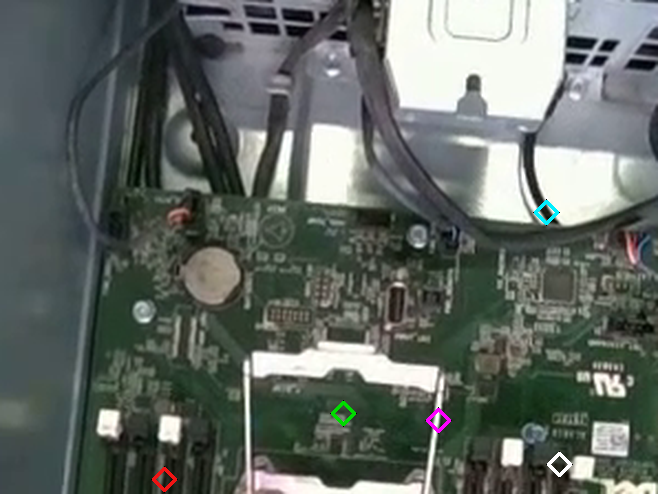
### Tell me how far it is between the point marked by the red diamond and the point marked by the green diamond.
6.6cm

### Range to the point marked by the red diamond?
29.9cm

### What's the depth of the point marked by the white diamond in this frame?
29.3cm

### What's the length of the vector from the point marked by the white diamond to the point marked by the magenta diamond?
4.5cm

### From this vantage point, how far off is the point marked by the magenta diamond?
30.1cm

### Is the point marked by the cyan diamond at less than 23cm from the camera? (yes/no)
no

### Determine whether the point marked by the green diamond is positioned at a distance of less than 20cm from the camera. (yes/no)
no

